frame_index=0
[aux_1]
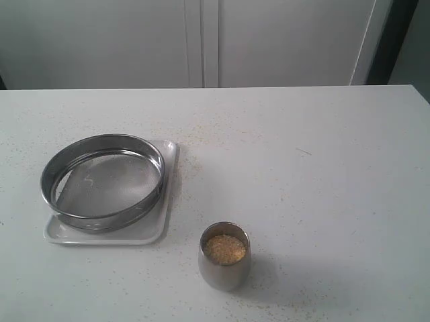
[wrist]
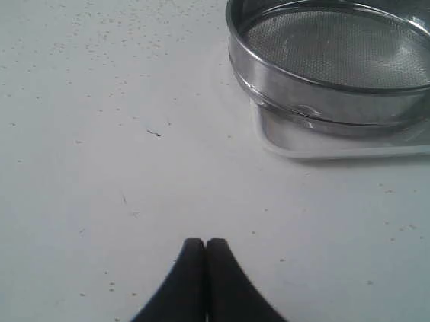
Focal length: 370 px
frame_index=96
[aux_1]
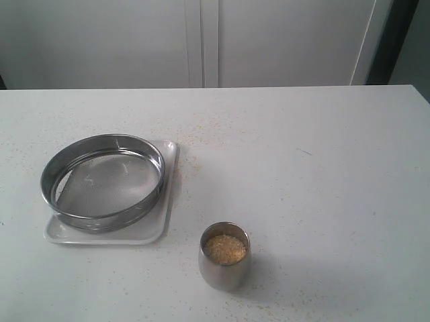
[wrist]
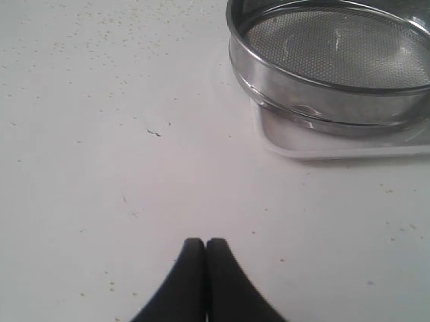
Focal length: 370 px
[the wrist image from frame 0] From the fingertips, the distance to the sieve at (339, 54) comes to 11.8 inches.
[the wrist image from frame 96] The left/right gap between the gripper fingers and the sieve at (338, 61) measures 4.9 inches to the right.
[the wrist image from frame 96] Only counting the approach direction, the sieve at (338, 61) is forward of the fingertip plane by 10.1 inches.
